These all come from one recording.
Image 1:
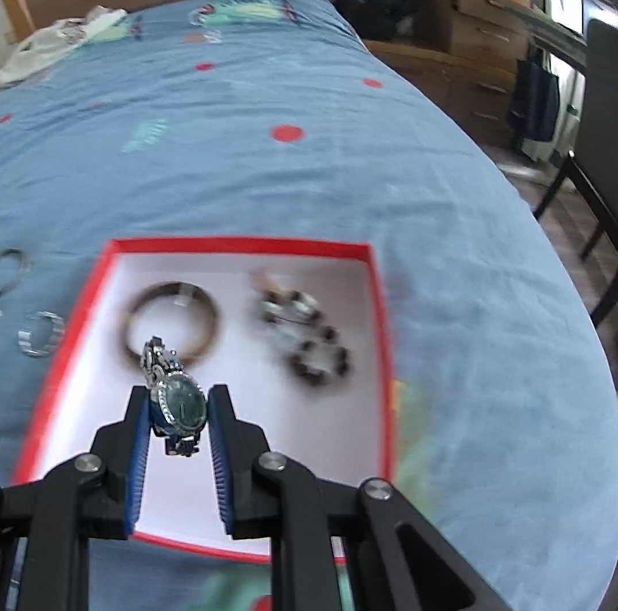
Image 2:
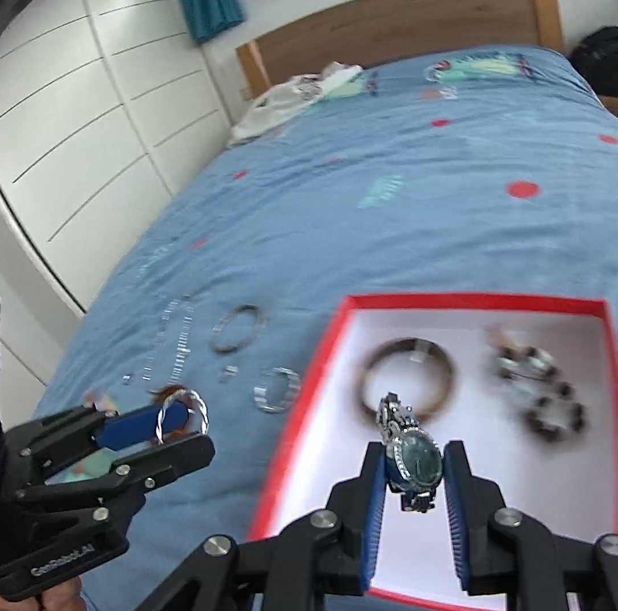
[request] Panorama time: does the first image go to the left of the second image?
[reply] no
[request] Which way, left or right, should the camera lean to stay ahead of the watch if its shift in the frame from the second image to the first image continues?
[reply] left
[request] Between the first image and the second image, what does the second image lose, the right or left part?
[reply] right
